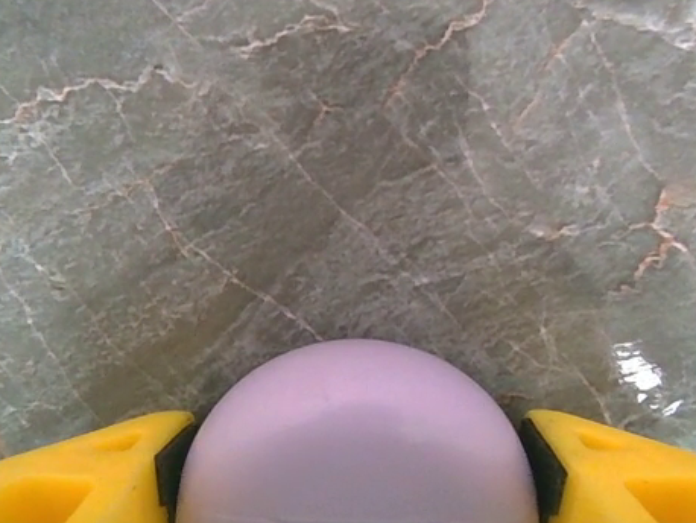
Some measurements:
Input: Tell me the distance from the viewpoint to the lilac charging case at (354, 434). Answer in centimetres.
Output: 8 cm
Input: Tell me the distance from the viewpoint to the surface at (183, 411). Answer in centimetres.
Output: 9 cm
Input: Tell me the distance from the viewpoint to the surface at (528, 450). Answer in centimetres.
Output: 9 cm
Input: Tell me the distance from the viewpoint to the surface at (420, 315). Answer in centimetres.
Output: 9 cm
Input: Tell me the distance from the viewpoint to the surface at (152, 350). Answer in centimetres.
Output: 9 cm
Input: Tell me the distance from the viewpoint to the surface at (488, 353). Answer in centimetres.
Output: 9 cm
